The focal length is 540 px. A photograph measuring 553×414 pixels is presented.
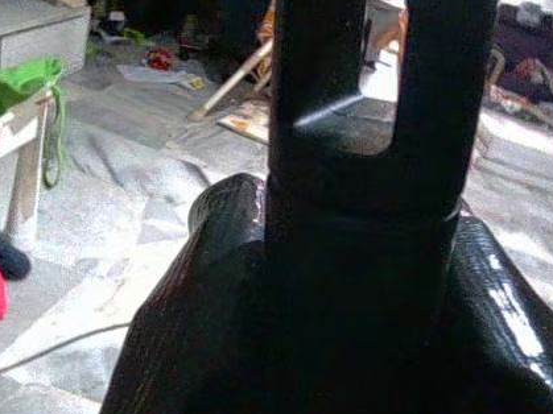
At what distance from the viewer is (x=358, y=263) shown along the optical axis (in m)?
0.06

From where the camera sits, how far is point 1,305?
1.12m

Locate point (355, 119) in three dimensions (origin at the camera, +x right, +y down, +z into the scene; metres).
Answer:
(0.009, -0.010, 0.063)

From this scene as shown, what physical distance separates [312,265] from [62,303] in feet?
4.18

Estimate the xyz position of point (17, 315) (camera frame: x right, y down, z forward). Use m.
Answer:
(-0.545, 0.228, 1.162)

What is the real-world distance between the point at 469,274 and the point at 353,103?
1.03 inches

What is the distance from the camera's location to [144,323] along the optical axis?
2.72 inches

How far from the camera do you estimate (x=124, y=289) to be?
4.322ft

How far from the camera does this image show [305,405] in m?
0.07

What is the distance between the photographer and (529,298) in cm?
7.8

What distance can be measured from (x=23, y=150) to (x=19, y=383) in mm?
480

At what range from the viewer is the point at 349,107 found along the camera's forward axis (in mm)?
65

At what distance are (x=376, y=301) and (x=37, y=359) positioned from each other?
45.99 inches

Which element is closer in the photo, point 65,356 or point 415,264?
point 415,264

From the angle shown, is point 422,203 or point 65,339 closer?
point 422,203

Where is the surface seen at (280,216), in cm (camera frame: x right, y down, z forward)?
(0.0, 0.1, 6.3)

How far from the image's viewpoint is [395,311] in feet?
0.20

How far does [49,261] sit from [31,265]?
4.4 centimetres

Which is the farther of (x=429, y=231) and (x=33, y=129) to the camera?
(x=33, y=129)

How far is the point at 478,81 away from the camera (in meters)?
0.06
